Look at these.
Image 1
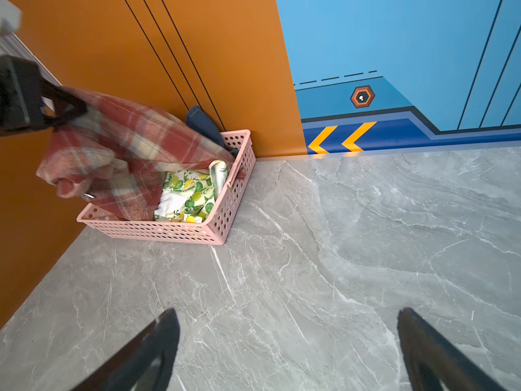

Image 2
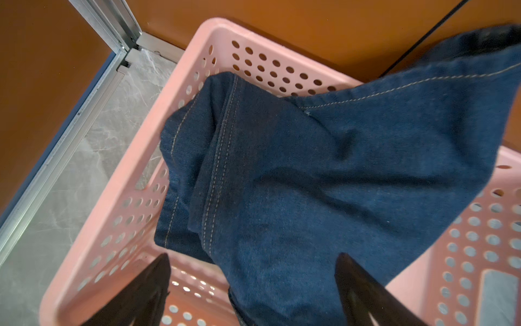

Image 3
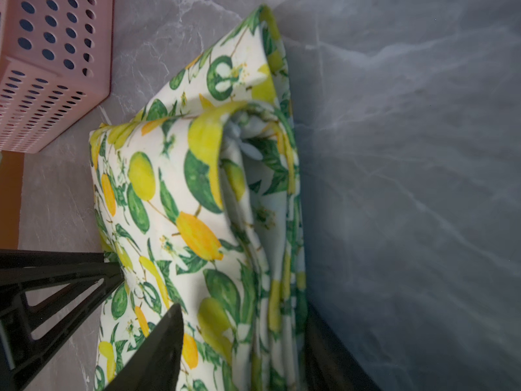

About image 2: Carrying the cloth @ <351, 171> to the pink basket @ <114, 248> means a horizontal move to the left in the frame.
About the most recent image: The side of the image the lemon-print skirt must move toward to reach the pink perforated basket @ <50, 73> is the left.
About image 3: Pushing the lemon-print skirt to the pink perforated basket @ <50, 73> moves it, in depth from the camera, farther
